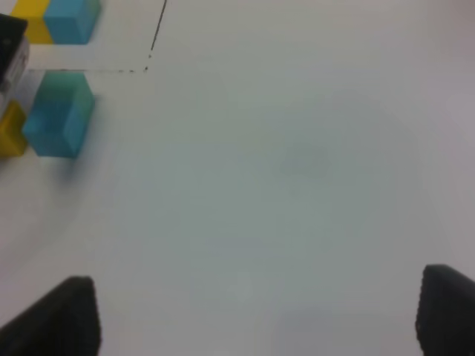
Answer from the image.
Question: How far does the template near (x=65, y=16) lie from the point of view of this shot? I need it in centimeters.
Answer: 50.9 cm.

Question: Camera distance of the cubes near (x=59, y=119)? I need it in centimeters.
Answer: 42.3 cm.

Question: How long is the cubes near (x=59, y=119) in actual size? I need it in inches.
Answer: 3.5 in.

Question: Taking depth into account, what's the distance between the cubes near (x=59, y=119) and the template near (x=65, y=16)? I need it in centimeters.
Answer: 15.5 cm.

